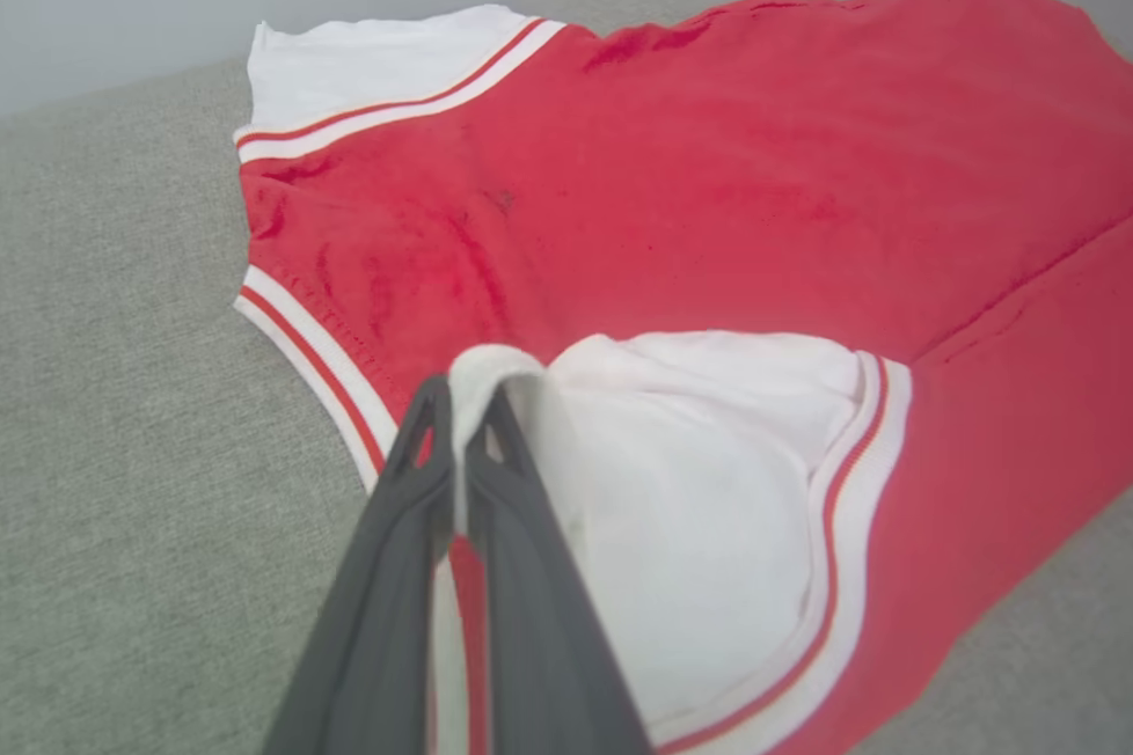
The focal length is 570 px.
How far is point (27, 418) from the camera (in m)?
0.17
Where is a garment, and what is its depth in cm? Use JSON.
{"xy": [887, 177], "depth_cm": 22.9}
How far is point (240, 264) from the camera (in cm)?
20.4
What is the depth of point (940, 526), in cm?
15.1
